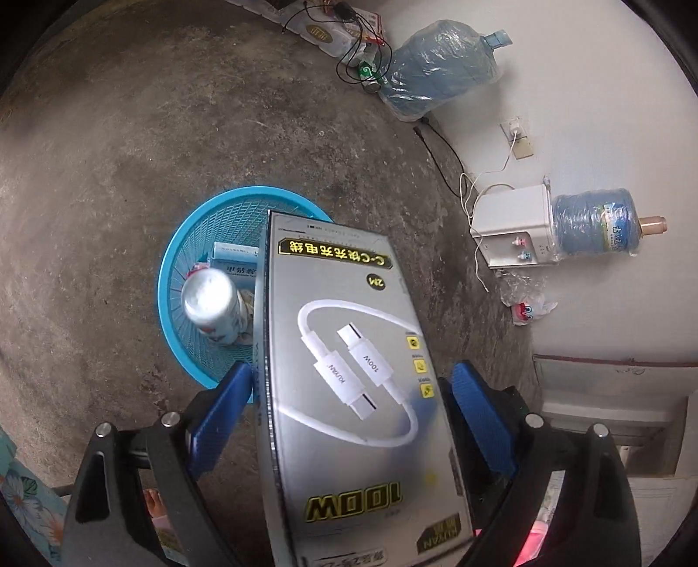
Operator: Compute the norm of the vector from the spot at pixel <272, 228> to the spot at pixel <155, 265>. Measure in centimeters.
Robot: Close to 37.1 cm.
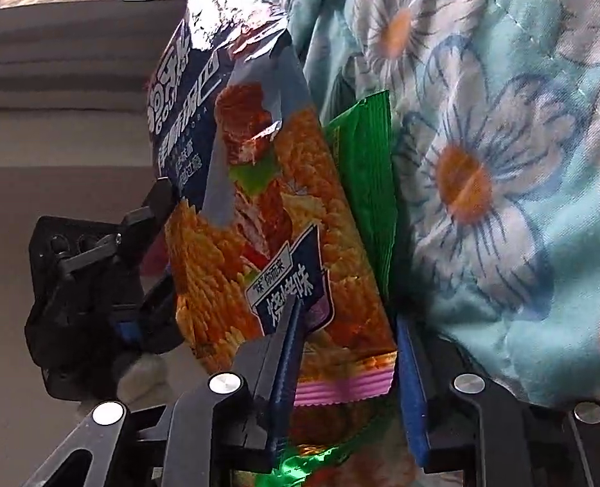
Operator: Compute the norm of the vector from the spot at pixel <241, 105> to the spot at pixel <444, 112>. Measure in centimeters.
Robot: Close to 7.6 cm.
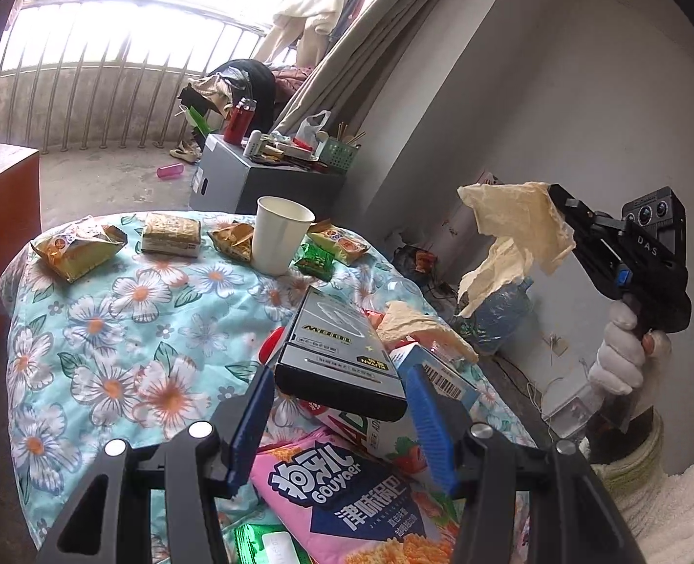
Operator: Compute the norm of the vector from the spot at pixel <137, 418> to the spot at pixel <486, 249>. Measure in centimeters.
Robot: Close to 184.6 cm.
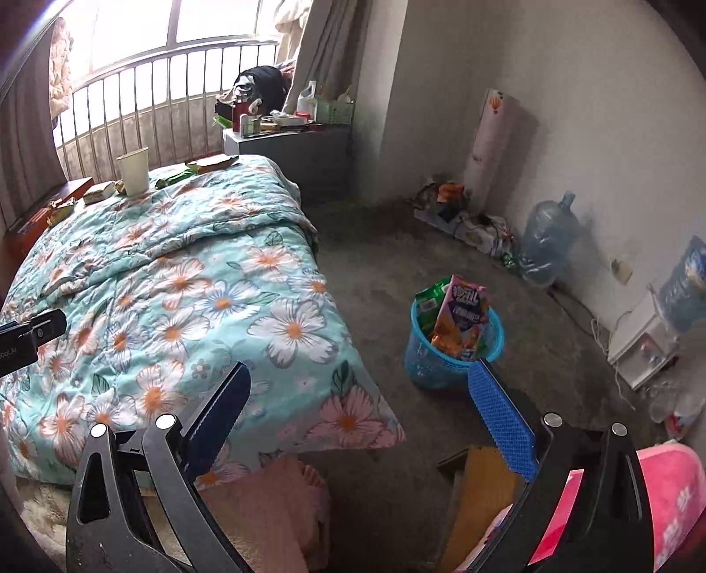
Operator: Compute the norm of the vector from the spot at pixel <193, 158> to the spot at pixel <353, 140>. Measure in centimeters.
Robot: Close to 152.7 cm.
